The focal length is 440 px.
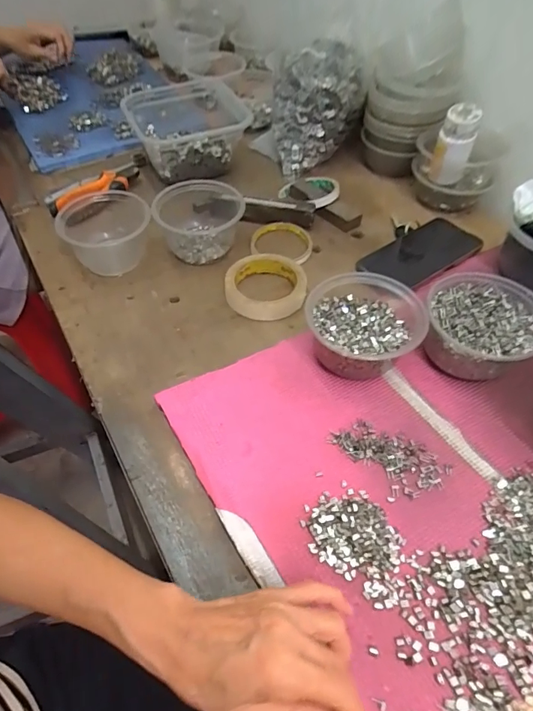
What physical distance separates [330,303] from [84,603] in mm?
359

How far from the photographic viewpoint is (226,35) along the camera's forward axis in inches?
39.13

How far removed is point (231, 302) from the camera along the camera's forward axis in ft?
1.79

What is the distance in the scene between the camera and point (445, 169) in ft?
2.16

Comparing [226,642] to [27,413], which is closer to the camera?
[226,642]

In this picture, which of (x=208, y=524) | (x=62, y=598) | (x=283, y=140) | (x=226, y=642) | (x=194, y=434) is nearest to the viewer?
(x=226, y=642)

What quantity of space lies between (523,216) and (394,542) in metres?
0.41

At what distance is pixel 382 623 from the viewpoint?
31.8 cm

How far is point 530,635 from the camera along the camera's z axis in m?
0.32

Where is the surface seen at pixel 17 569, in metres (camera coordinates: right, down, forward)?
(-0.175, 0.151, 0.277)

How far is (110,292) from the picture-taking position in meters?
0.56

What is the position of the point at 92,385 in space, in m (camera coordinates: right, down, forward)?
(-0.191, 0.034, 0.463)

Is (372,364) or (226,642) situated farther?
(372,364)

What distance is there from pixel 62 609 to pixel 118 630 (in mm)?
48

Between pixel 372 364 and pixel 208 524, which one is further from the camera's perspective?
pixel 372 364

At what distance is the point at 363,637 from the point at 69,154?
2.600 feet

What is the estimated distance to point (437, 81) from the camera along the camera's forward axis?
67.0cm

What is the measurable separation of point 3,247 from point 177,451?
2.225 feet

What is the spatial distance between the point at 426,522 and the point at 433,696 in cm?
12.8

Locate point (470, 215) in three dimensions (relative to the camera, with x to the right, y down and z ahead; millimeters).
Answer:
(284, -189, 692)

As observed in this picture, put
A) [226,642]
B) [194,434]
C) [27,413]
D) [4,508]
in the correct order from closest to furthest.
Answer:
[226,642]
[4,508]
[194,434]
[27,413]

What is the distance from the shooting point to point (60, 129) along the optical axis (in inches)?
32.02

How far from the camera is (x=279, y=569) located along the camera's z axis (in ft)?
1.12
